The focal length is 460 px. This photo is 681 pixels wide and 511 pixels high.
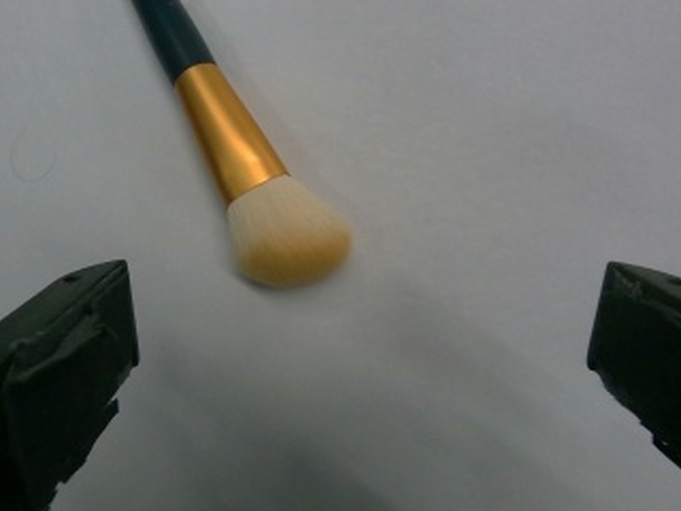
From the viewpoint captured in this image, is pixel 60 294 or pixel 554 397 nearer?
pixel 60 294

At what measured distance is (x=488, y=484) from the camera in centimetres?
14.3

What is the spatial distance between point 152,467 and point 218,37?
15.0cm

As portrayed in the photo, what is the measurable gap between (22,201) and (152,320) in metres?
0.065

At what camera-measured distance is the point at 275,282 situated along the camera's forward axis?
14.3 cm

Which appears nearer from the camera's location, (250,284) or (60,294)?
(60,294)

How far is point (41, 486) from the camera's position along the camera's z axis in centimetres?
6.1

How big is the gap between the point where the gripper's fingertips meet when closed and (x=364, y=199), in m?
0.050

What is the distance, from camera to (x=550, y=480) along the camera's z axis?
0.143 metres

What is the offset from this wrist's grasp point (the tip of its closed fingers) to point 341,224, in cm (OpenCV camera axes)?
(-0.3, -1.6, 3.4)

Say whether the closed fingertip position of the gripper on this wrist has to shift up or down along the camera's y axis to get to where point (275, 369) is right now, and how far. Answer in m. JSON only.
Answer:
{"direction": "down", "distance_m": 0.030}

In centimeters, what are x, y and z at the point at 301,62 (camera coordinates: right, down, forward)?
(-1.4, -6.8, 16.2)

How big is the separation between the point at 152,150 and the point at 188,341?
0.224 ft

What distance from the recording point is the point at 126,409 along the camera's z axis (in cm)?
14.8

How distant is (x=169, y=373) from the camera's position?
0.150 metres

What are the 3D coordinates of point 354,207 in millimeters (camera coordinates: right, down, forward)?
(4, -16, 155)

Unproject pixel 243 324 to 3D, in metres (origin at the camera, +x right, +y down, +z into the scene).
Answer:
(-0.032, 0.023, 0.151)

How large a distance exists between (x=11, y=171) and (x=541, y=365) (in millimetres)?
193

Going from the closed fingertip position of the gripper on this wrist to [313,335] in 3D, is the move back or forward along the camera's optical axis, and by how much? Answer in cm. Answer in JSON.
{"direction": "forward", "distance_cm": 3.7}

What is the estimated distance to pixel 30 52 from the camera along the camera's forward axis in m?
0.166

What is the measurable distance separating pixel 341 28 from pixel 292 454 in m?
0.145

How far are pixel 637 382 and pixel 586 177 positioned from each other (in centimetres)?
9.3

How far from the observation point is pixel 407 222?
154mm

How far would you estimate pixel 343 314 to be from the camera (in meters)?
0.151
